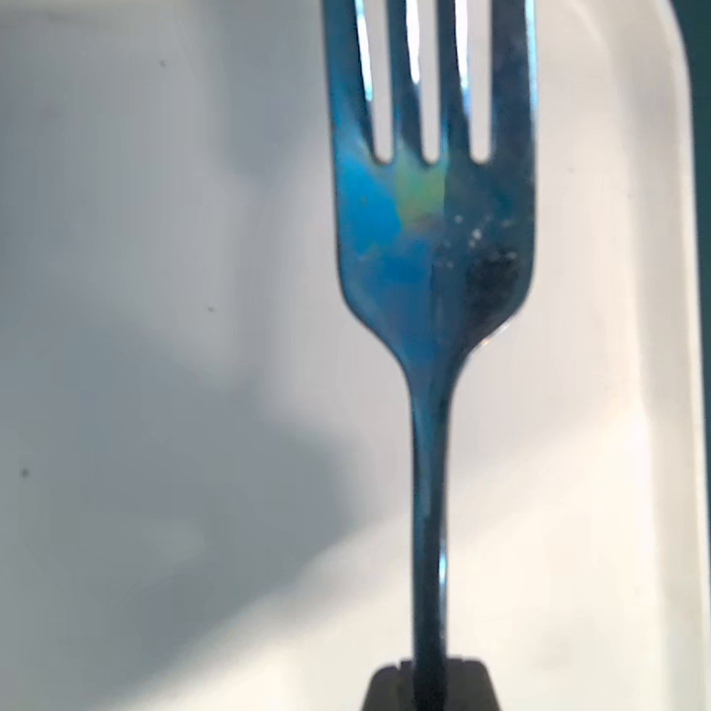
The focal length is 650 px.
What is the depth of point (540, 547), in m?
0.147
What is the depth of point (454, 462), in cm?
13.1
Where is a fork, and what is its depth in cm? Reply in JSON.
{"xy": [434, 221], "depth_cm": 7.8}
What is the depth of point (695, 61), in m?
0.149
